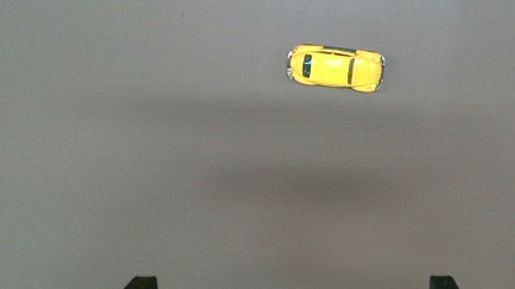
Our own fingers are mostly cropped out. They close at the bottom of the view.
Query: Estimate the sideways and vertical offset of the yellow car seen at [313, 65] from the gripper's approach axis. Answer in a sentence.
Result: To line the gripper up with the yellow car seen at [313, 65] in its own frame, it should move 0.2 centimeters left and 8.4 centimeters up.
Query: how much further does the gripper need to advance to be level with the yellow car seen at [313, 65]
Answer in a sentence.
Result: Projected onto the approach axis, the distance from the fingertips to the yellow car seen at [313, 65] comes to 36.1 centimeters.
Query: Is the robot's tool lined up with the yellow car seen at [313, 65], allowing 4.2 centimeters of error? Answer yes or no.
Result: No
